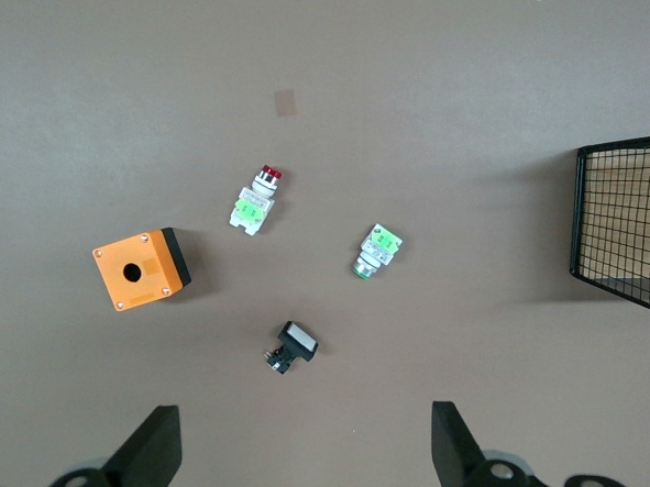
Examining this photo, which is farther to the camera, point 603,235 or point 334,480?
point 334,480

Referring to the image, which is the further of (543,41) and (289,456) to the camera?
(289,456)

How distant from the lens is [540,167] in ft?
1.660

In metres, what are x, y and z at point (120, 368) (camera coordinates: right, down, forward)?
(-0.277, 0.170, 0.577)

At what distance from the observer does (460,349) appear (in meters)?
0.546

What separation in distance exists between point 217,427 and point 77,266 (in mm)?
283

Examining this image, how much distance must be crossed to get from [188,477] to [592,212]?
0.638m

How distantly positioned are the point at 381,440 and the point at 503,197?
1.178 feet

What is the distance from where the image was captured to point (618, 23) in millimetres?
477

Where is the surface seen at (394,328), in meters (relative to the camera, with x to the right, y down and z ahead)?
(0.090, 0.110, 0.547)

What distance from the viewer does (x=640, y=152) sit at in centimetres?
43.1

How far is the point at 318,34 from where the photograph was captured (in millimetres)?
497

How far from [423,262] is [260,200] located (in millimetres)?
215

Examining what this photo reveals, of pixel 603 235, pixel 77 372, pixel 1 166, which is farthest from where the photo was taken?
pixel 77 372

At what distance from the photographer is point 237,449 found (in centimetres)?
58.7

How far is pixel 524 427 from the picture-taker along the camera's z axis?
0.558 meters

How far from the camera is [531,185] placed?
510mm

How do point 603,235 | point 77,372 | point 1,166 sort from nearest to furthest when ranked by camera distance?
point 603,235 < point 1,166 < point 77,372

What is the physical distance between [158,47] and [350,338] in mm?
424

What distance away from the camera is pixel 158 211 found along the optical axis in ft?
1.773

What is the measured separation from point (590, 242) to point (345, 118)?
32.8 cm

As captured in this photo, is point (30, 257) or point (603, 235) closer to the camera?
point (603, 235)

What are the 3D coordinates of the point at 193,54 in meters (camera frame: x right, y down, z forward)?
(-0.156, -0.223, 0.509)
